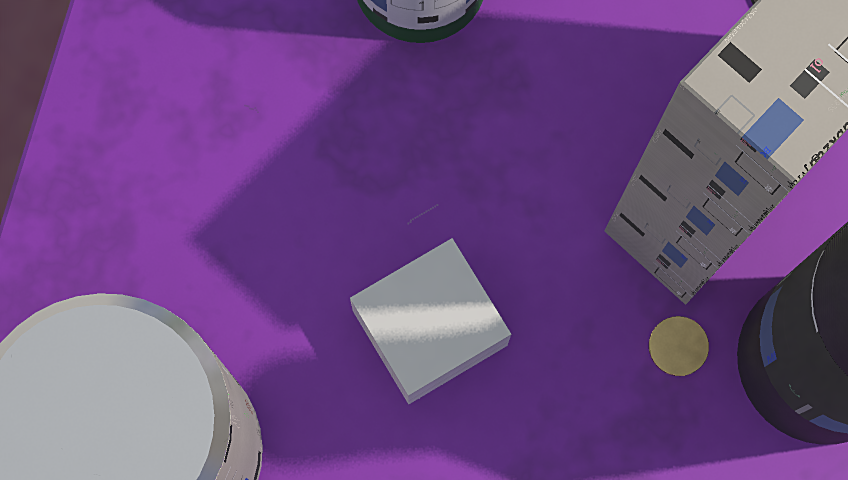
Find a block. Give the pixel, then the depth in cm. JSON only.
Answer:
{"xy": [430, 321], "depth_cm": 56.2}

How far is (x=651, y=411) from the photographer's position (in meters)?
0.583

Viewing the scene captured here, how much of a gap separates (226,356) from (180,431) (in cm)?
11.6

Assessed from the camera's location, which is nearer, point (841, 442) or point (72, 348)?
point (72, 348)

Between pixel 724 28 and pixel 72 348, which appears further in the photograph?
pixel 724 28

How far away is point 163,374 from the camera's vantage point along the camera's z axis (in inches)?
18.67

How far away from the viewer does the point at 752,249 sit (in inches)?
23.43

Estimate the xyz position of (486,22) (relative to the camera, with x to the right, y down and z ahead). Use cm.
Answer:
(2.3, -7.9, 61.2)

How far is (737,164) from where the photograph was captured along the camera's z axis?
0.439 metres

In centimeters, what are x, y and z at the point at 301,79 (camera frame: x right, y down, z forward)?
(-4.4, -5.8, 60.8)

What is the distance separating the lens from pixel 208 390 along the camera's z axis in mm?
473

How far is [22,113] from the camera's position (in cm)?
135.4

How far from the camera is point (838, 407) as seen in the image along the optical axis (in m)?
0.504

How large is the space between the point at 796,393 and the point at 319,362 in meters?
0.165

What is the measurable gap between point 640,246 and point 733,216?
0.101 m

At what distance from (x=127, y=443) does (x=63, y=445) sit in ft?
0.059

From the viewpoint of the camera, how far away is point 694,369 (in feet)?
1.916

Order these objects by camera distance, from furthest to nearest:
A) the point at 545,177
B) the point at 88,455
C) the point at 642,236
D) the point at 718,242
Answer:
the point at 545,177
the point at 642,236
the point at 718,242
the point at 88,455
